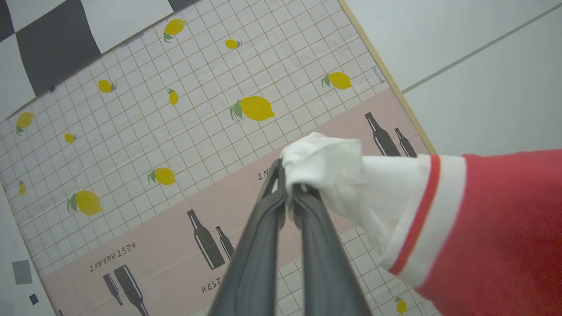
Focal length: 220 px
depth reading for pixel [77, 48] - 66.5 cm
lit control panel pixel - not in view
